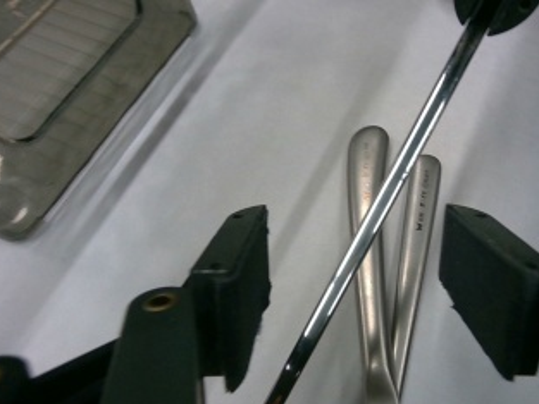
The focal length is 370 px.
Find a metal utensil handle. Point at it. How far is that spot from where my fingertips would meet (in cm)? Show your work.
Where the fingertips would meet: at (359, 227), depth ≈ 11.2 cm
Metal utensil handle: at (422, 191), depth ≈ 16.3 cm
Ahead = object depth - fingertip depth = 16.3 - 11.2 = 5.1 cm
Right of the fingertips ≈ 3.2 cm
Down from the fingertips ≈ -1.3 cm
Total distance = √(ahead² + right² + down²) = √(5.1² + 3.2² + (-1.3)²) = 6.2 cm
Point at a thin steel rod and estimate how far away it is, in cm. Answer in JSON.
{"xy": [476, 30], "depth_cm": 10.7}
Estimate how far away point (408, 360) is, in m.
0.138
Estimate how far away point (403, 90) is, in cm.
18.8
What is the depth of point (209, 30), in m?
0.210
